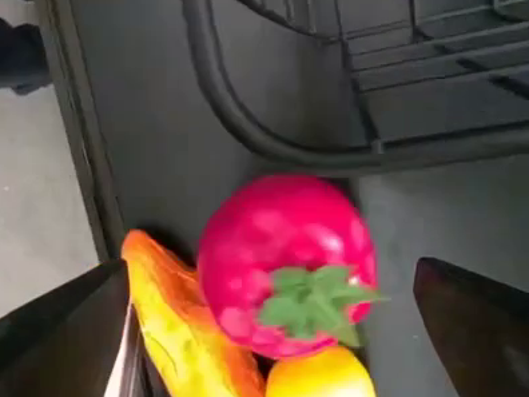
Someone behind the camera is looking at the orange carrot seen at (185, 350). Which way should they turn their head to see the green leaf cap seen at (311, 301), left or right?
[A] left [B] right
B
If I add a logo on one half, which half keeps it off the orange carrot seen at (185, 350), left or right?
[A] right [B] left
A
